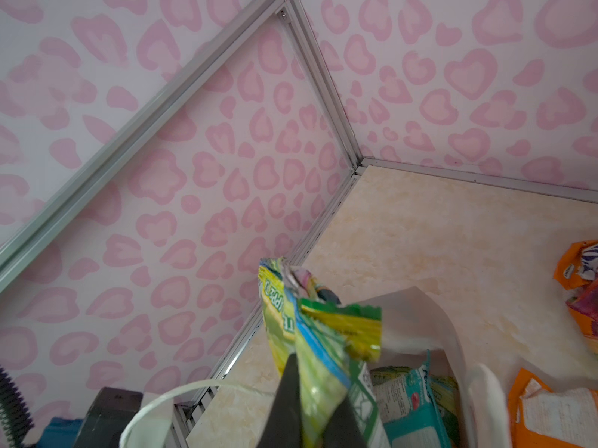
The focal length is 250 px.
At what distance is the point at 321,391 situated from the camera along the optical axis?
0.07 m

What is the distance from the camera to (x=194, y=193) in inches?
19.15

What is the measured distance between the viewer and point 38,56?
32.3cm

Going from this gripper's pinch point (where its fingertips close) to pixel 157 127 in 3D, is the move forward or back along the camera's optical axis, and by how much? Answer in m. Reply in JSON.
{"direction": "forward", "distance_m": 0.293}

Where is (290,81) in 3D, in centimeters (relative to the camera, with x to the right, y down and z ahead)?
(-1.7, -28.9, 54.6)

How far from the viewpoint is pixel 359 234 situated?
557 millimetres

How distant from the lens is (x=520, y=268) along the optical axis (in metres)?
0.37

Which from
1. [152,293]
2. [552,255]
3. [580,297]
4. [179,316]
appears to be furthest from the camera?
[179,316]

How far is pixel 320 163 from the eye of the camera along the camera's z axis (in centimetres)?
67.0

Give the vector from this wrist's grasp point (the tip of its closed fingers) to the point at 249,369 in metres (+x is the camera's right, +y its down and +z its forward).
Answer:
(-0.102, 0.228, 0.424)

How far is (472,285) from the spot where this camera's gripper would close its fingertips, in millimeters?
408

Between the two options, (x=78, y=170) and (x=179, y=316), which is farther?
(x=179, y=316)

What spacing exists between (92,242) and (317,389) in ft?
1.56

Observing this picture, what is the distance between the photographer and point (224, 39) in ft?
1.35

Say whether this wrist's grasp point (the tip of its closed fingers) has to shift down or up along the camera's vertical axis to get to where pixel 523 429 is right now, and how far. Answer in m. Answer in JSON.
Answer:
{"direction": "down", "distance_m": 0.163}

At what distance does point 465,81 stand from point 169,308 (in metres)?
0.66

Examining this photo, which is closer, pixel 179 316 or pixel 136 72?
pixel 136 72

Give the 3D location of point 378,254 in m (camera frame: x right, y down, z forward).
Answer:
(0.164, 0.059, 0.507)

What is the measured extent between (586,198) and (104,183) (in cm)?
73.3

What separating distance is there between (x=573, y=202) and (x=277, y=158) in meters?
0.54

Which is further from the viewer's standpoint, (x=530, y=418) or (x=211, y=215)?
(x=211, y=215)

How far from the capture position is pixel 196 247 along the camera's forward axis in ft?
1.70

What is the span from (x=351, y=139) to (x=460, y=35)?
33.6 centimetres

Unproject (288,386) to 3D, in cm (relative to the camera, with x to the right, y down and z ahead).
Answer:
(-0.3, 4.6, 7.5)

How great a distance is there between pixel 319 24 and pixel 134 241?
0.51 meters

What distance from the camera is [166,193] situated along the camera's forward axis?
1.498 feet

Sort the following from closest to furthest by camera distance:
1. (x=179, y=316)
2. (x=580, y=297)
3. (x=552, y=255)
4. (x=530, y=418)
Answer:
1. (x=530, y=418)
2. (x=580, y=297)
3. (x=552, y=255)
4. (x=179, y=316)
